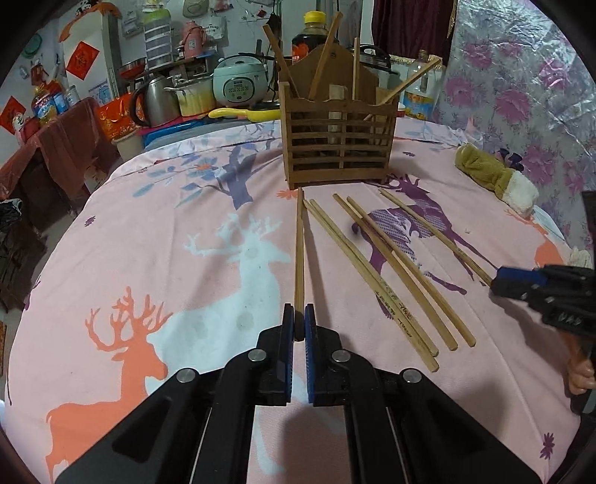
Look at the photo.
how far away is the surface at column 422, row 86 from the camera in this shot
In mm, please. About 558mm.
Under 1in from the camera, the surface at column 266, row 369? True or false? False.
